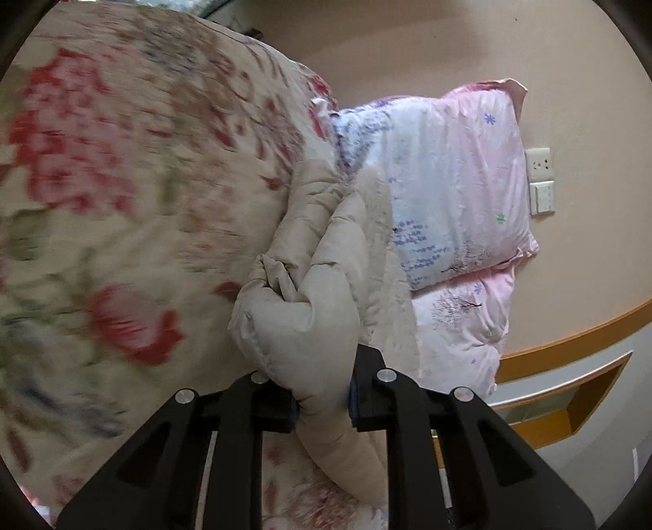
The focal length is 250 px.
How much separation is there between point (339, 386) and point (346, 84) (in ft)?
1.92

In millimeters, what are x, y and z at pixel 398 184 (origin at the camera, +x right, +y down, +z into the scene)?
(127, -140, 404)

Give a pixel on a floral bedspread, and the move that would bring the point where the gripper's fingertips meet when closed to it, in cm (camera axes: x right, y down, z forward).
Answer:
(122, 204), offset (-8.1, -6.0, -5.5)

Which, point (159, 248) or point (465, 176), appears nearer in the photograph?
point (159, 248)

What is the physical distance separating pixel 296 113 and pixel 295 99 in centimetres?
2.7

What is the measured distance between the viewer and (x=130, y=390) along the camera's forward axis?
0.07 m

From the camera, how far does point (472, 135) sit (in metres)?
0.35

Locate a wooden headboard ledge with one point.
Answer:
(571,387)

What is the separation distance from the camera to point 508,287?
0.48 m

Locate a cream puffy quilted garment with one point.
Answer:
[310,294]

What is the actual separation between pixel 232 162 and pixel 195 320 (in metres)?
0.10

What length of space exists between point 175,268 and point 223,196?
0.190 ft

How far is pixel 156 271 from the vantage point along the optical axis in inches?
3.58

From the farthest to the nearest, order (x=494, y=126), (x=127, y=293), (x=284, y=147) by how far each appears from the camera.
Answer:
(x=494, y=126)
(x=284, y=147)
(x=127, y=293)

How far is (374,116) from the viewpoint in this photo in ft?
1.19

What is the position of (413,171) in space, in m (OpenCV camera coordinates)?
(0.153, -0.162, 0.391)

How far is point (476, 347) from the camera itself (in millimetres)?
565

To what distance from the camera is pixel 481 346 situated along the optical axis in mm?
570

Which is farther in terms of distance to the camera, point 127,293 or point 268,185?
point 268,185

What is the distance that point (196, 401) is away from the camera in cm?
6.6
